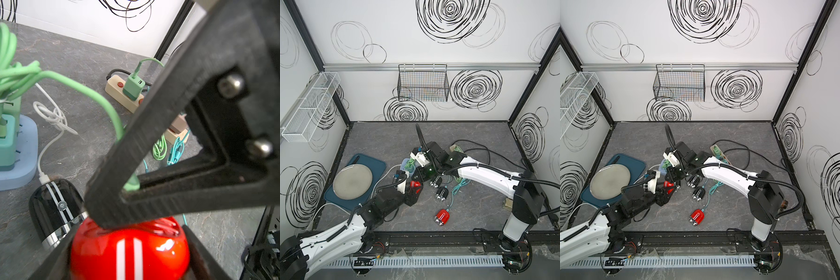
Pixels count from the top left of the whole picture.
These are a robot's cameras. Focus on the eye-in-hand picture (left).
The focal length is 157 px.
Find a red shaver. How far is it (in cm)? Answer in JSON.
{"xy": [126, 260], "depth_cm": 5.9}
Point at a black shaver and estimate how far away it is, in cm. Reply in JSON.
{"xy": [55, 208], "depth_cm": 17.6}
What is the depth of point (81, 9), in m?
0.507
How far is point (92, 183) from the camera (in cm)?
6.0
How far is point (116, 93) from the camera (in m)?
0.403
